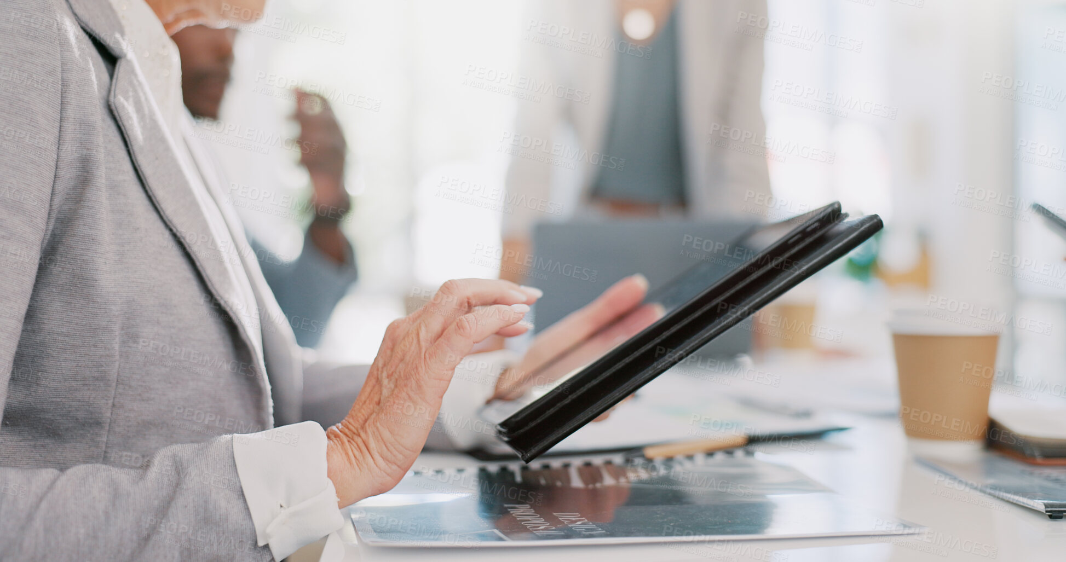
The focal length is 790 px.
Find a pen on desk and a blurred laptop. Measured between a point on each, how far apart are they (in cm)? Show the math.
Pen on desk: at (687, 447), depth ≈ 52.1 cm
Blurred laptop: at (629, 254), depth ≈ 103.1 cm
Offset in the image plane ≈ 14.7 cm
Depth offset = 103.1 - 52.1 = 51.0 cm
Distance = √(offset in the image plane² + depth offset²) = √(14.7² + 51.0²) = 53.1 cm
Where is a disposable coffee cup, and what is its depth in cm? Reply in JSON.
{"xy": [944, 378], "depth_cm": 50.8}
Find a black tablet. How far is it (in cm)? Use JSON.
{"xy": [676, 324], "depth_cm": 39.9}
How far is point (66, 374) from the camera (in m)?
0.43
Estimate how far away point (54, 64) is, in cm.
41.8
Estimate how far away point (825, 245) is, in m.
0.38
